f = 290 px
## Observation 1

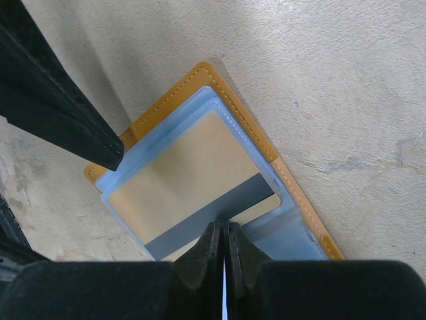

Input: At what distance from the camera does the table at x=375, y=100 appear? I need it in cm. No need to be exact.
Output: The table at x=375, y=100 sits 12 centimetres from the camera.
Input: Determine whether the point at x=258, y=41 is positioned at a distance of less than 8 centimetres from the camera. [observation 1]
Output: No.
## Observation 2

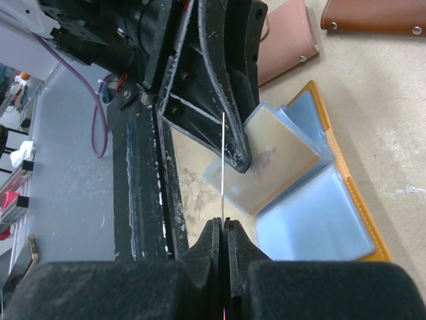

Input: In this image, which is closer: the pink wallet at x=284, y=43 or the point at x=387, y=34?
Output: Weighing the pink wallet at x=284, y=43 against the point at x=387, y=34 for camera distance, the nearer is the point at x=387, y=34.
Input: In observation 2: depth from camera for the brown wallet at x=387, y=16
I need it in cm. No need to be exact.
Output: Measured from the camera, the brown wallet at x=387, y=16 is 23 centimetres away.
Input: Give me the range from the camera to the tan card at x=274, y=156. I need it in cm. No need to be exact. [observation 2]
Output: From the lens, the tan card at x=274, y=156 is about 21 centimetres away.
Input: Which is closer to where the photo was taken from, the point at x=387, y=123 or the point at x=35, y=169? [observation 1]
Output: When the point at x=387, y=123 and the point at x=35, y=169 are compared by distance to the camera, the closer is the point at x=387, y=123.
